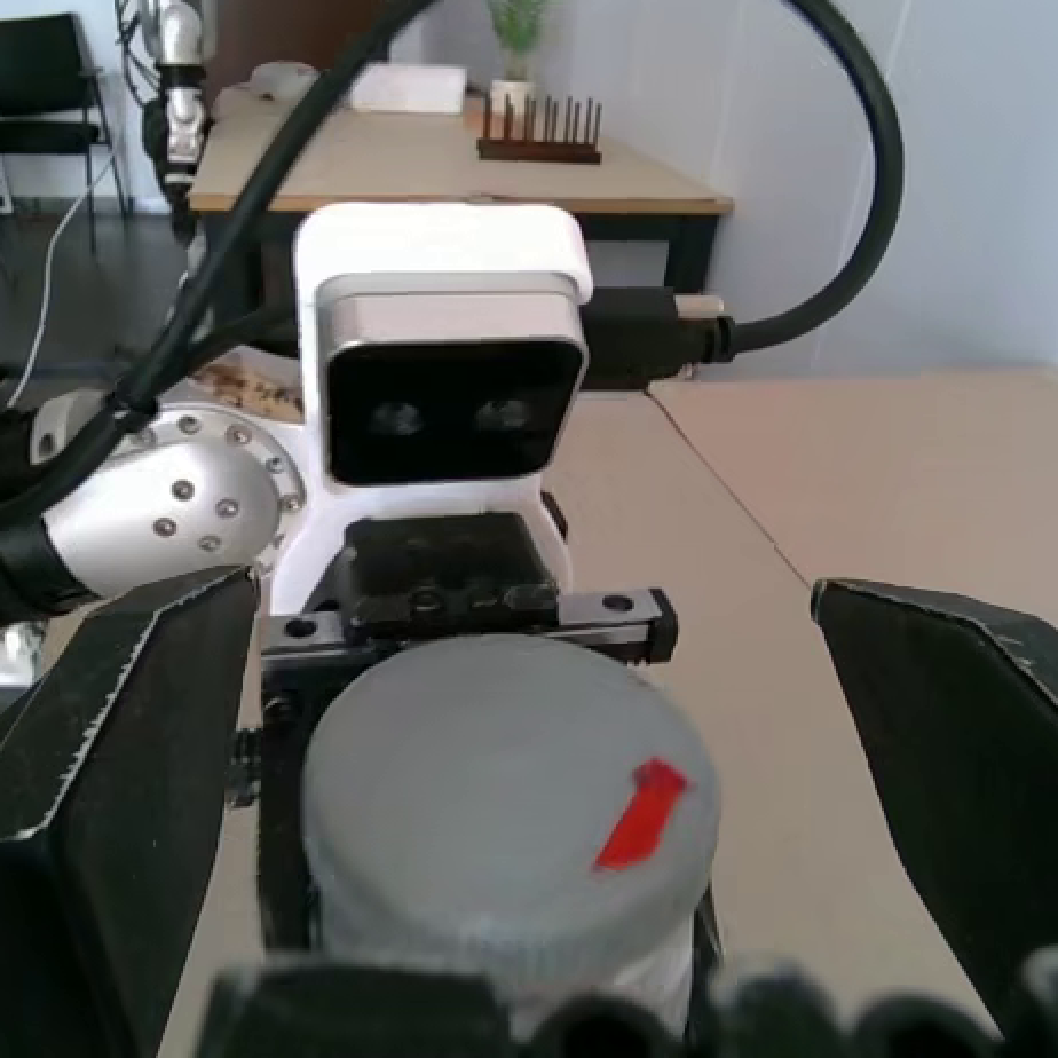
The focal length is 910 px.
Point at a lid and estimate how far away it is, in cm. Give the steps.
Location: (509, 791)
Edge pixels: (304, 779), (714, 854)
Span in pixels = sqrt((714 - 304)^2 + (854 - 779)^2) = 417 px
Actual span ≈ 4.1 cm
Distance from the camera = focal length * actual span / span in pixels = 910 * 4.1 / 417 = 8.9 cm
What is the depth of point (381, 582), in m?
0.143
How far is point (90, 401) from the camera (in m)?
0.236
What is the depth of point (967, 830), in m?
0.077
